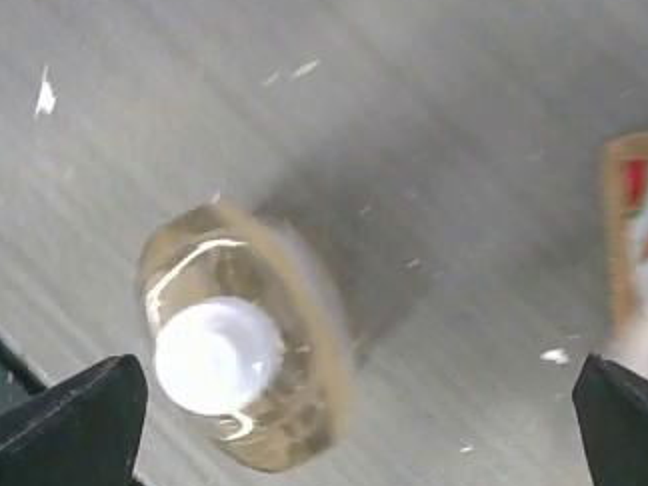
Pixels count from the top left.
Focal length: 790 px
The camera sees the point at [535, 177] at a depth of 37.8 centimeters.
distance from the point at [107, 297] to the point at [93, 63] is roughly 11.5 centimeters
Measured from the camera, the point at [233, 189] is 39.0 centimeters away.
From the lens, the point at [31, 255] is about 39.9 centimeters away.
